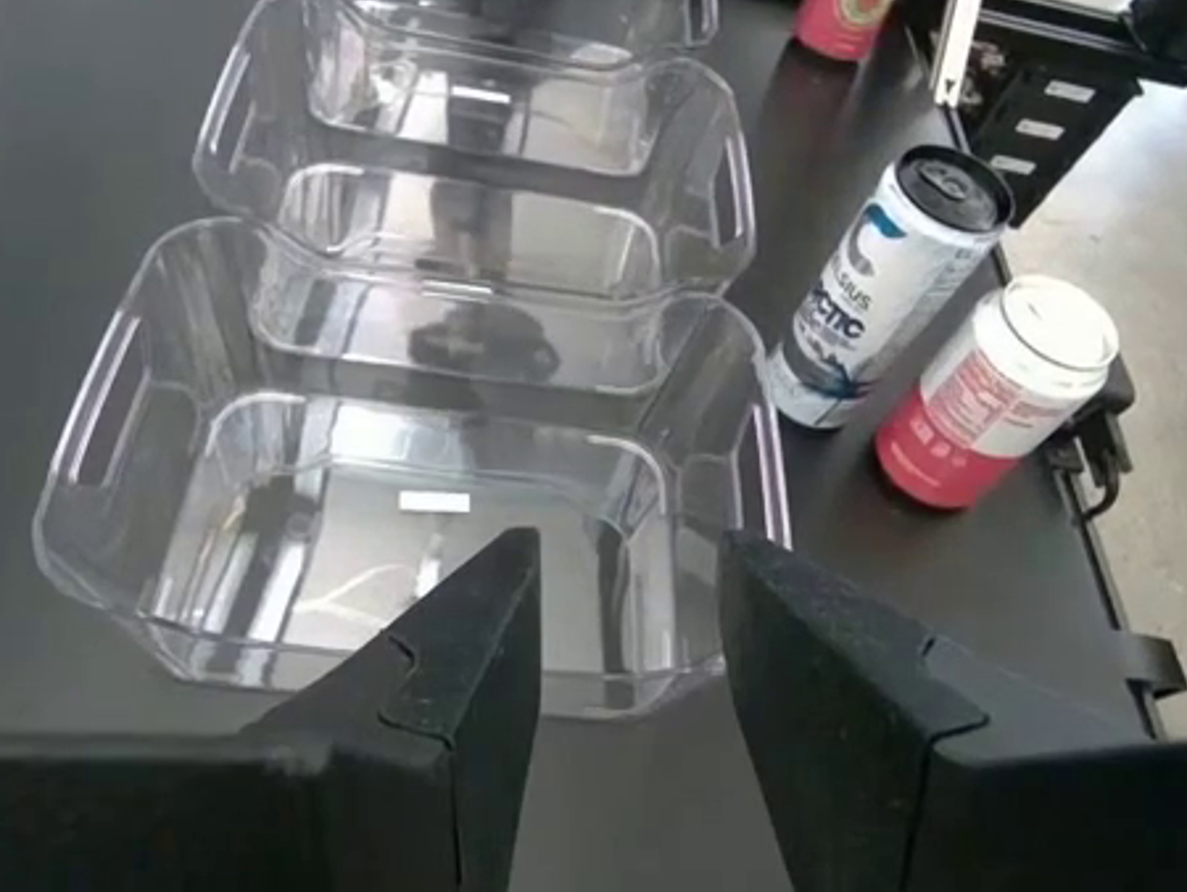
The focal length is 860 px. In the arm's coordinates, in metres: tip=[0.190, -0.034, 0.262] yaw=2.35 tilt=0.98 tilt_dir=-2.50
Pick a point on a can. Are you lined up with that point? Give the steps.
Can: pixel (1019, 368)
Spot straight below the gripper: (452, 872)
Offset right in the image ≈ 0.224 m
Offset up in the image ≈ 0.187 m
Image right, in the arm's axes = (cos(yaw), sin(yaw)) = (cos(2.35), sin(2.35)) = (-0.703, 0.711)
Image up, in the arm's axes = (-sin(yaw), cos(yaw)) = (-0.711, -0.703)
Move = offset right × image right + offset up × image up = 0.224 × (-0.703, 0.711) + 0.187 × (-0.711, -0.703) = (-0.290, 0.028) m
Goal = tip + move = (0.190, -0.034) + (-0.290, 0.028) = (-0.100, -0.006) m
Length of the move = √((-0.290)² + 0.028²) = 0.291 m
Lined up (within 0.02 m)? 0.291 ≥ 0.02, so no
